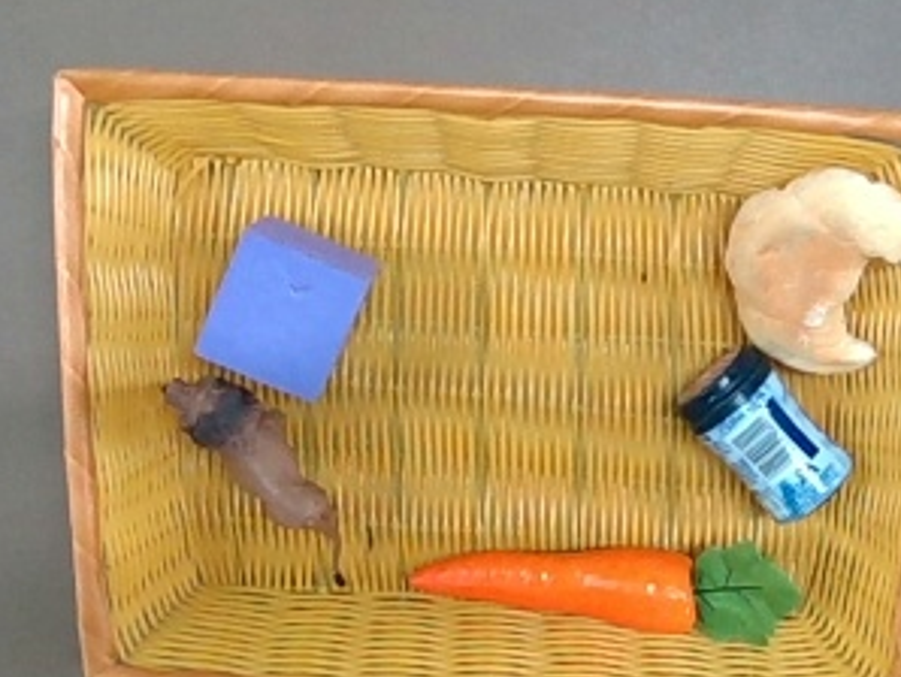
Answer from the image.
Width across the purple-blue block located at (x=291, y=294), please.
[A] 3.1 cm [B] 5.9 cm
[B] 5.9 cm
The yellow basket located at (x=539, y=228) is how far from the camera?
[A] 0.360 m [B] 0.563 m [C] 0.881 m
[B] 0.563 m
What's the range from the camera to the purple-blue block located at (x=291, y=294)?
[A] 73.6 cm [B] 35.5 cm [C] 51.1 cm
[C] 51.1 cm
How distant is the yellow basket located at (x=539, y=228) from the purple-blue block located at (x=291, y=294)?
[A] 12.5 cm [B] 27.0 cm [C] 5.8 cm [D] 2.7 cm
[A] 12.5 cm
